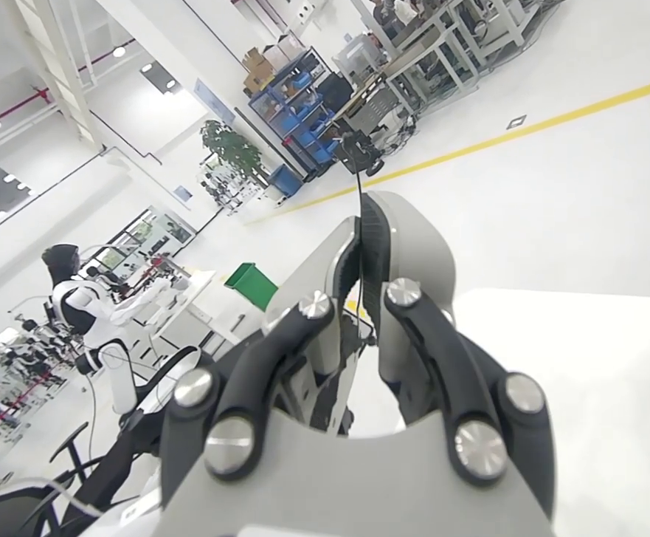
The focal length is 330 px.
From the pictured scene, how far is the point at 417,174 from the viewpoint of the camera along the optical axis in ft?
8.885

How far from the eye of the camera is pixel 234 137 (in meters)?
5.748

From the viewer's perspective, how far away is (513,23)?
2688mm

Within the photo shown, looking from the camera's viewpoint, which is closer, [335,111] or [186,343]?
[186,343]

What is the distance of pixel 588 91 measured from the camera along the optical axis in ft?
5.557

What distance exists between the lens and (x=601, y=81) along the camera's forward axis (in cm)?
165.1

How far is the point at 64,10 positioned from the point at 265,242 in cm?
680.4

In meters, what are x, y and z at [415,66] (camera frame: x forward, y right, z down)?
(3.673, 1.150, -2.559)

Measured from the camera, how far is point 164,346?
347.5 cm

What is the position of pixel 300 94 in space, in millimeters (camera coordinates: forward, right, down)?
(4865, -374, -2776)

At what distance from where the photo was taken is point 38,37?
21.096 feet

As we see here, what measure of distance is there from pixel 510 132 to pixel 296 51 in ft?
13.983

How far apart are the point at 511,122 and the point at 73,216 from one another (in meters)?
8.530

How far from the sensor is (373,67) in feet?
12.180

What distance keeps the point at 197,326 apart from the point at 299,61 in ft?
13.600

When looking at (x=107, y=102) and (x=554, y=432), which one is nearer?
(x=554, y=432)

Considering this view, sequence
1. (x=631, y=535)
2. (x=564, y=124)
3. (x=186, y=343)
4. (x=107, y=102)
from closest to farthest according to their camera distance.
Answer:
(x=631, y=535)
(x=564, y=124)
(x=186, y=343)
(x=107, y=102)

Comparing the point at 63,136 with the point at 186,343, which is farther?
the point at 63,136

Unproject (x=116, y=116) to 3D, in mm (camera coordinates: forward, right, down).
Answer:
(7679, -4793, -3605)

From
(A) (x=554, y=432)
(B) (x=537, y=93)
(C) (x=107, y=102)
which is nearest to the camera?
(A) (x=554, y=432)

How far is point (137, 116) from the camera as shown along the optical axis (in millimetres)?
7818

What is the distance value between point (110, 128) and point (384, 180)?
292.27 inches

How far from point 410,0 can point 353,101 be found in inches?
50.01
